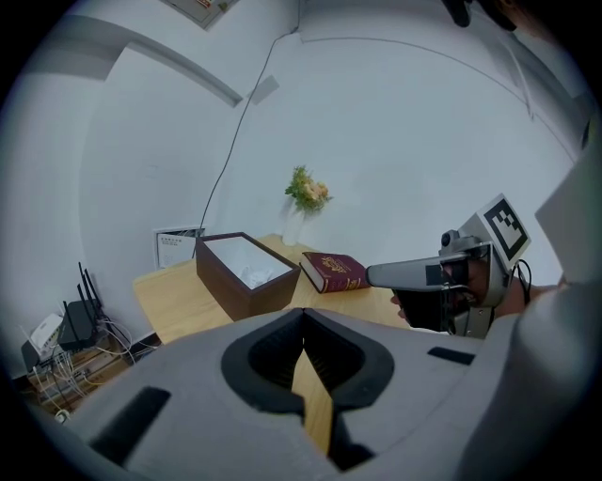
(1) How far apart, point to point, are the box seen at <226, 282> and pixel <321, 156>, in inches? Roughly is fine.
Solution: 25 inches
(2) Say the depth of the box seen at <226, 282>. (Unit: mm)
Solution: 207 millimeters
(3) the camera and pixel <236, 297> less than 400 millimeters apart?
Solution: yes
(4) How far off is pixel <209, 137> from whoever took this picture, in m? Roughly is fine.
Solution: 0.58 meters
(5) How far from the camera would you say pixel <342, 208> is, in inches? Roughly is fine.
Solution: 23 inches
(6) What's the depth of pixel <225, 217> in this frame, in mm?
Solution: 826 millimeters
